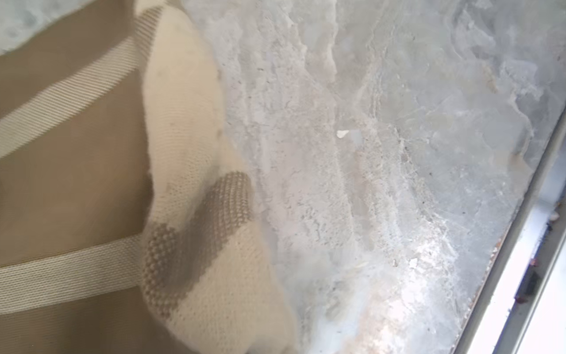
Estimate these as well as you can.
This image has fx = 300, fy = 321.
1. is the point at column 363, row 70 further away than 20 in from cam
(yes/no)
No.
2. Judge whether the point at column 116, row 275 lies more than 10 in away from the camera. (yes/no)
No.
3. Roughly how far is the point at column 371, row 160 from the point at column 454, row 189 in the actual scene?
The point at column 371, row 160 and the point at column 454, row 189 are 1.8 in apart.
4. Depth reading at the point at column 371, row 160?
The distance between the lens and the point at column 371, row 160 is 7.4 in.
5. From where this photo was taken, how far away is the point at column 5, row 178?
Judging by eye, the point at column 5, row 178 is 7.3 in from the camera.
